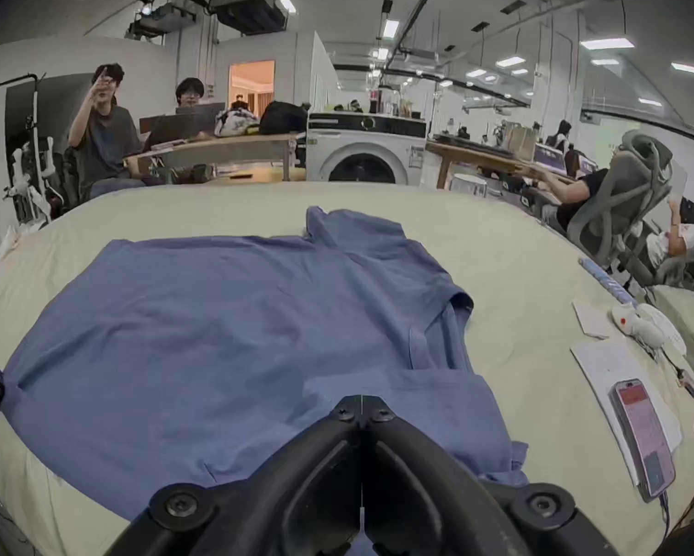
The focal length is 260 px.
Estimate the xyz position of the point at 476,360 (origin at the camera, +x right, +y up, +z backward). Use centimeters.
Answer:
(13.9, -8.9, -24.9)

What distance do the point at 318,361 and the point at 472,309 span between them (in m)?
0.200

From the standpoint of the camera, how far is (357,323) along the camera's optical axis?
0.944 feet

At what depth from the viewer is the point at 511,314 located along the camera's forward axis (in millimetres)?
317

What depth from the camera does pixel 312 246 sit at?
1.375 feet

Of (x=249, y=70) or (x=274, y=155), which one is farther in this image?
(x=249, y=70)

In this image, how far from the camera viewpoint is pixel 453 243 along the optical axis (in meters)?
0.509

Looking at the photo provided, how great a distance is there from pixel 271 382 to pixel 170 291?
0.710 feet

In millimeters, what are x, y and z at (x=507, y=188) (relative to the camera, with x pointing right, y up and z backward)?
(2961, 1689, -4080)

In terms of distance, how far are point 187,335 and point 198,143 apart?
1109 millimetres

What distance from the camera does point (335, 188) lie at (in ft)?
2.870

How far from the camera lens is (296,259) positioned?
15.42 inches

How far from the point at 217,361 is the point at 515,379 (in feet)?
1.010

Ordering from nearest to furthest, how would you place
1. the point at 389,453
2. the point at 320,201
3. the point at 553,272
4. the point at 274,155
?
the point at 389,453 < the point at 553,272 < the point at 320,201 < the point at 274,155

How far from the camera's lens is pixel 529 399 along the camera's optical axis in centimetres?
20.3

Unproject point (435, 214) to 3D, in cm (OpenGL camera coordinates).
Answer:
(24.3, 17.7, -68.2)

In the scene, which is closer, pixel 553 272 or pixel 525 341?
pixel 525 341

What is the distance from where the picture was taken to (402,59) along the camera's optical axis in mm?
5780

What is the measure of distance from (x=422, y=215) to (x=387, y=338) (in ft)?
1.565

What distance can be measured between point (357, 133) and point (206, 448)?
1276 mm

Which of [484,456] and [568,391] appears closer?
[484,456]

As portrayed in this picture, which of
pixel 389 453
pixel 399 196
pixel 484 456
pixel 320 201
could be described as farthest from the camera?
pixel 399 196

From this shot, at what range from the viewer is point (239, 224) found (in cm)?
53.3
